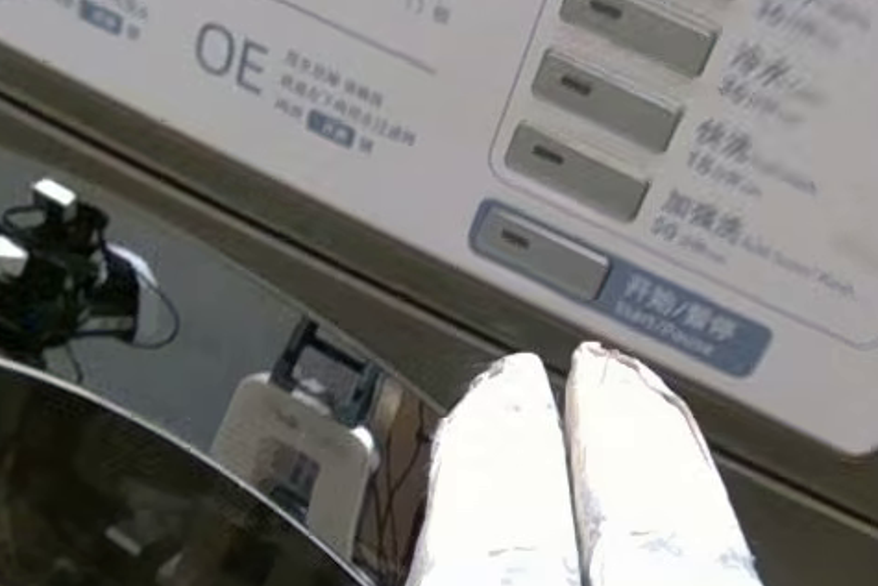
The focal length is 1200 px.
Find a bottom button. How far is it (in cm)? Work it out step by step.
Location: (546, 254)
Opposite edges: (477, 223), (602, 283)
Apparent span = sqrt((602 - 477)**2 + (283 - 223)**2) = 139 px
Actual span ~ 2.8 cm
Depth = focal length * actual span / apparent span = 1200 * 2.8 / 139 = 24.2 cm
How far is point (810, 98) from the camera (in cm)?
21.2
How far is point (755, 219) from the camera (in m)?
0.227
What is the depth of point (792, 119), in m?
0.215
